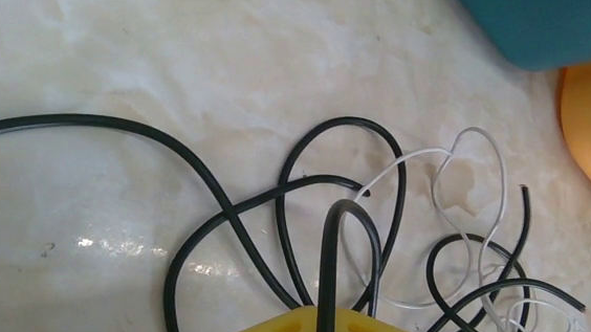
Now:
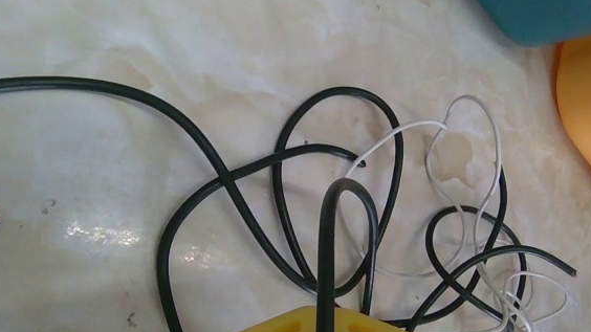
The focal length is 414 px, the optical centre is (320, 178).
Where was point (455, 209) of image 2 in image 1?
[460, 237]
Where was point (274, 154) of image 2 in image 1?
[276, 187]
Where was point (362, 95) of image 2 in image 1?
[364, 125]
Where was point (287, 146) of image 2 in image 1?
[290, 178]
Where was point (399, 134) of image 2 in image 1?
[402, 164]
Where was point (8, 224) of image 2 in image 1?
[7, 269]
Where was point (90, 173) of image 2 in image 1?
[89, 215]
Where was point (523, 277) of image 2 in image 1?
[527, 304]
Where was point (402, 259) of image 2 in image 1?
[403, 289]
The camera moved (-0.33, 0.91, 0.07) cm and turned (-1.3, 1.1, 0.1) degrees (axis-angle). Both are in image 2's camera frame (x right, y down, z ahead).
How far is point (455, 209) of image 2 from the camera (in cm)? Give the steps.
In image 1: (460, 237)
Lens distortion: small
Without the rotation = (460, 237) rotated by (1.3, -1.1, -0.1) degrees = (451, 227)
Disparity in y = 227 − 209 = 18 px
Pixels from centre = 227 − 178 = 49 px
Depth = (focal length × move down − pixels from centre × move ahead) / disparity = (414 × 0.91 − 49 × 0.07) / 18 = (376.74 − 3.43) / 18 = 373.31 / 18 = 20.7 cm
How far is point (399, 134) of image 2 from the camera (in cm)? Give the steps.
In image 1: (402, 164)
Lens distortion: small
Without the rotation = (402, 164) rotated by (1.3, -1.1, -0.1) degrees = (394, 155)
Disparity in y = 155 − 134 = 21 px
Pixels from centre = 155 − 178 = -23 px
Depth = (focal length × move down − pixels from centre × move ahead) / disparity = (414 × 0.91 − (-23) × 0.07) / 21 = (376.74 − (-1.61)) / 21 = 378.35 / 21 = 18.0 cm
